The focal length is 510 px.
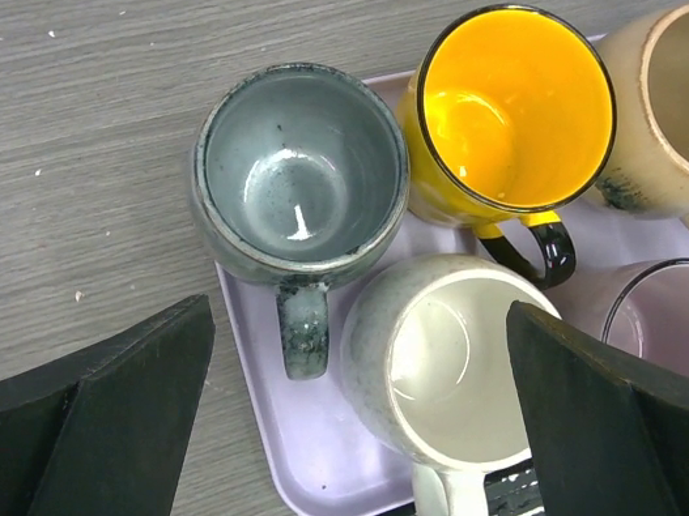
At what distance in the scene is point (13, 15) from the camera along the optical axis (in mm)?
264

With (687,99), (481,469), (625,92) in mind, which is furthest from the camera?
(687,99)

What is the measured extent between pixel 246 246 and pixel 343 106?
7.2 centimetres

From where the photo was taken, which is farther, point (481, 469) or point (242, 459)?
point (242, 459)

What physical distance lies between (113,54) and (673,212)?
0.965 ft

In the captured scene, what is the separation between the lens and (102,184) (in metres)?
0.265

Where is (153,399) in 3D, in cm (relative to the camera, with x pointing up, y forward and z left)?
(-3.0, 11.0, 4.0)

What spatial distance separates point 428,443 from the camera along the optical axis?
0.193m

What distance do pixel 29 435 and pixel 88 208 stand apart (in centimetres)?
21.7

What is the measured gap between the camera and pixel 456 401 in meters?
0.260

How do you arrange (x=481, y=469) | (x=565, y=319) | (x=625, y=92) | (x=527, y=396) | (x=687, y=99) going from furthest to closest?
(x=687, y=99) → (x=565, y=319) → (x=625, y=92) → (x=481, y=469) → (x=527, y=396)

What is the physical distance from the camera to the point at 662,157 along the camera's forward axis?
21.4 centimetres

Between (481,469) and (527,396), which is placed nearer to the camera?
(527,396)

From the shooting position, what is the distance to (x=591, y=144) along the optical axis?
0.709ft

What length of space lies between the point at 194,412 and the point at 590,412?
0.316 feet

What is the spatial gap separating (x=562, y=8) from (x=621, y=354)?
0.284m

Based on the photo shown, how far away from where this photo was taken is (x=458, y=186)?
199 mm

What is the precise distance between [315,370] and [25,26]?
230mm

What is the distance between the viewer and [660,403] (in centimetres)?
7.3

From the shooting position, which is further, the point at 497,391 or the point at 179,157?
the point at 179,157

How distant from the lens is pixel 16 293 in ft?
0.840

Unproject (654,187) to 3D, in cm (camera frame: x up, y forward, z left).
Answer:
(3.2, 22.7, -14.2)

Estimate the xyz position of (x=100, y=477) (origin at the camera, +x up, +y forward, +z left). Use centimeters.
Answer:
(-3.7, 8.9, 4.2)
